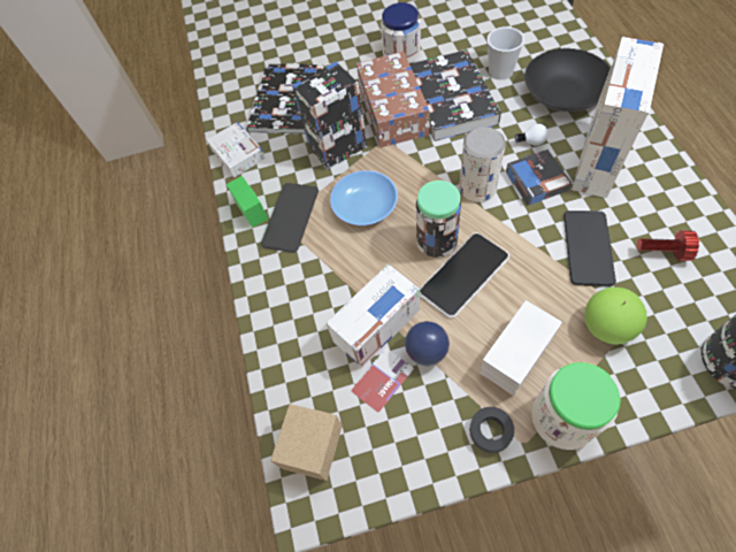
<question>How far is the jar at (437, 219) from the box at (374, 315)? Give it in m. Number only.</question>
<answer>0.173</answer>
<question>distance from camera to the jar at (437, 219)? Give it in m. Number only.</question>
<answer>0.795</answer>
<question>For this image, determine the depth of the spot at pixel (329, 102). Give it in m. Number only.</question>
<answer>0.883</answer>
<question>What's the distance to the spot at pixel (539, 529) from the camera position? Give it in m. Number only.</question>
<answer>1.338</answer>
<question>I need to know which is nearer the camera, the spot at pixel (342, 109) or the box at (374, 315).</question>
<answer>box at (374, 315)</answer>
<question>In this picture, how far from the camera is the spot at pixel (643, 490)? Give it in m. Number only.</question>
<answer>1.358</answer>
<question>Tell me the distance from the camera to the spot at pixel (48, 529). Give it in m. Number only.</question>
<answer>1.449</answer>
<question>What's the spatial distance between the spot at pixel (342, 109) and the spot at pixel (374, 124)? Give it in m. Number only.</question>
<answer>0.119</answer>
